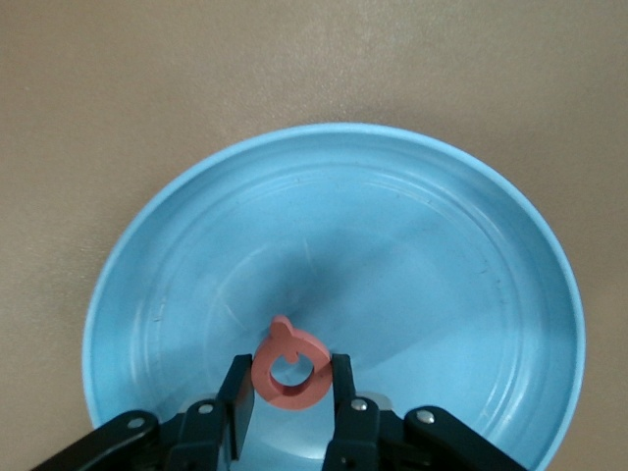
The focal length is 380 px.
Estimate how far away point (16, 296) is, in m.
0.17
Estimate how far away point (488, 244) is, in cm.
15.7
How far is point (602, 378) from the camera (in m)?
0.18
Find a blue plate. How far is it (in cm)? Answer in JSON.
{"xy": [411, 236], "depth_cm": 16.0}
